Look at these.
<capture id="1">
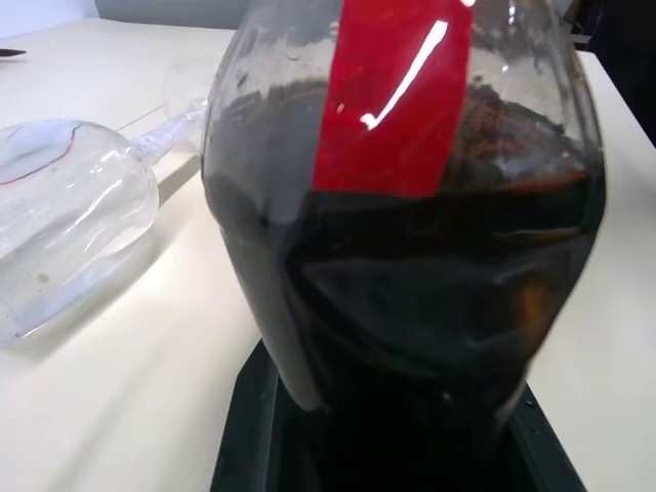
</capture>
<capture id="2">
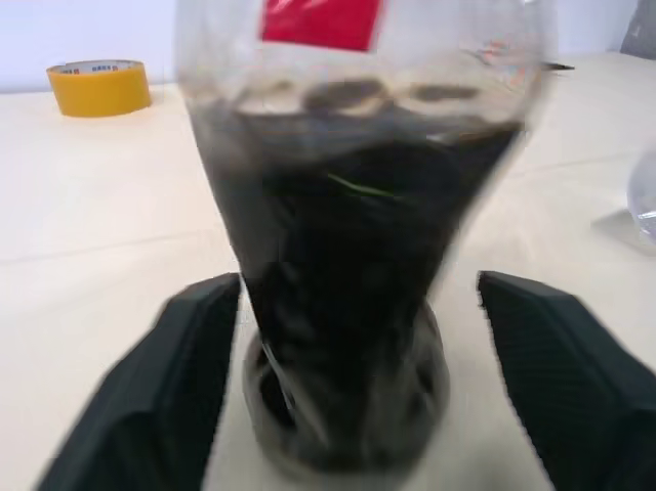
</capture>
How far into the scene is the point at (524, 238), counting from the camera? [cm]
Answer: 20.1
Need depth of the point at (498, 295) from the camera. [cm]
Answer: 9.1
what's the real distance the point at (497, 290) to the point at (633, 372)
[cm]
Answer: 3.2
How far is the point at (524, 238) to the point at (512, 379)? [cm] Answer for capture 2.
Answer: 13.5
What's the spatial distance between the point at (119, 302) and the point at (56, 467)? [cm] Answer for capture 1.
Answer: 6.8
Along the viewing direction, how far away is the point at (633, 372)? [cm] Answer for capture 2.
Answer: 6.2
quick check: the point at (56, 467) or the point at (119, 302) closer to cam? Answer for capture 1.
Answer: point at (56, 467)
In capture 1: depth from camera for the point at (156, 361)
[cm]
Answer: 14.7
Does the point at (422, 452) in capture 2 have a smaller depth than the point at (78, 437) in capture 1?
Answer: yes
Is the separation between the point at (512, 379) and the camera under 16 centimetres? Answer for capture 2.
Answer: yes
